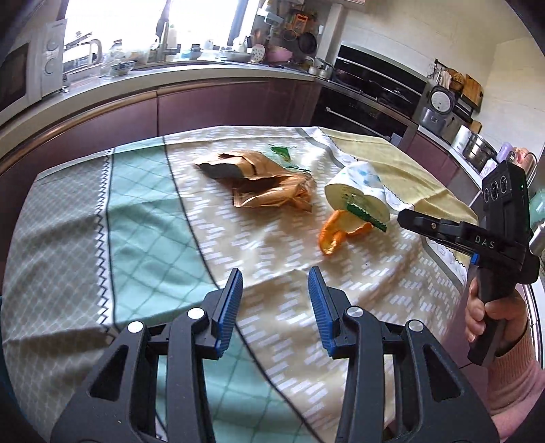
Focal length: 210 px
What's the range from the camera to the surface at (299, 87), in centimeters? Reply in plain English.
The surface at (299, 87) appears at a camera distance of 130.8 cm.
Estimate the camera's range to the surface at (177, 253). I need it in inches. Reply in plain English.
Along the camera's viewing axis, the surface at (177, 253) is 6.6 in out.
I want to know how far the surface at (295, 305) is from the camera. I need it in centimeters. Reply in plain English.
From the lens, the surface at (295, 305) is about 16.0 cm away.
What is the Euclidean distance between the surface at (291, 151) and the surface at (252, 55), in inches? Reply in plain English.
In the real scene, the surface at (291, 151) and the surface at (252, 55) are separated by 51.4 in, point to point.
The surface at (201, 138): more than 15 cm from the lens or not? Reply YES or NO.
YES.
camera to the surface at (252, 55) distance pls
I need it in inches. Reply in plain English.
The surface at (252, 55) lies at roughly 44.6 in from the camera.
